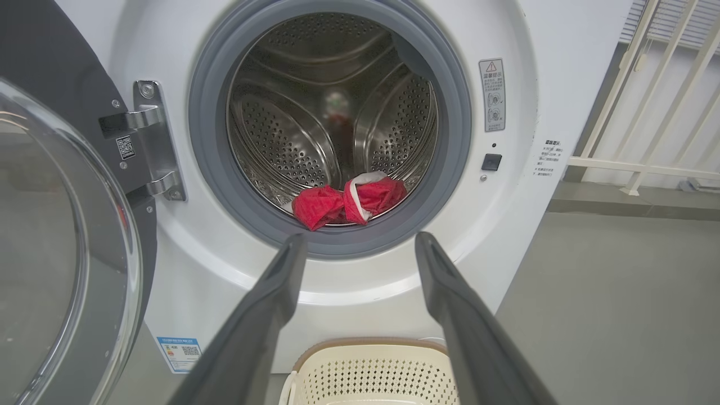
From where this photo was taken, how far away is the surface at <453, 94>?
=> It's about 31.3 cm away.
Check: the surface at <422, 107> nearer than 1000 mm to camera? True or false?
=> True.
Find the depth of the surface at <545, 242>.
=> Approximately 111.1 cm.
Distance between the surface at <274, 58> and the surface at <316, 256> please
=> The distance is about 46.0 cm.
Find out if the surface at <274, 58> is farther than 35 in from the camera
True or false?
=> False.
